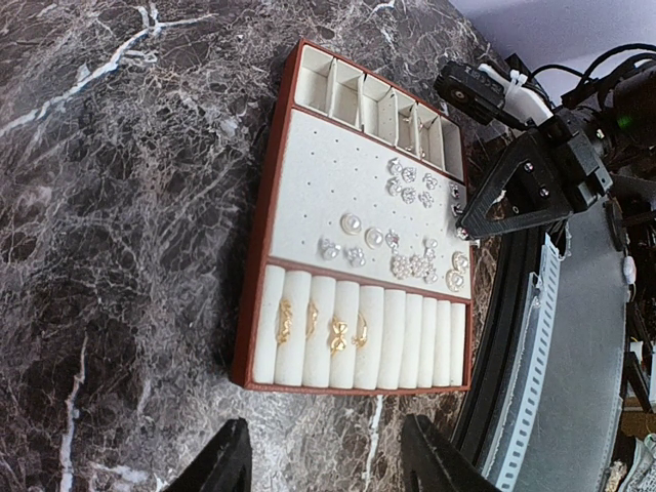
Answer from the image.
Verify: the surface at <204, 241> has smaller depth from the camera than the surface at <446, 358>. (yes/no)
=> Yes.
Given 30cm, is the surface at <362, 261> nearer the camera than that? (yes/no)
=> Yes.
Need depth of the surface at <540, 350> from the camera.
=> About 30.4cm.
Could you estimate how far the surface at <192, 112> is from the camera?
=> About 18.2cm.
